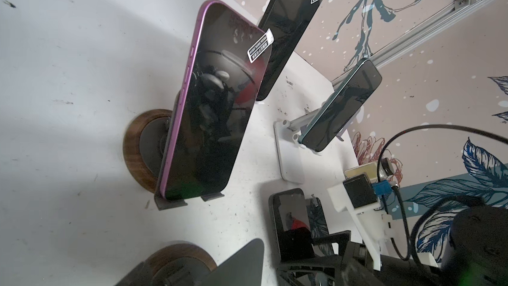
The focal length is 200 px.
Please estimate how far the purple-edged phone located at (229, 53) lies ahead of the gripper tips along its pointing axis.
4.0 in
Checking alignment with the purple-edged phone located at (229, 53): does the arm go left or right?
Left
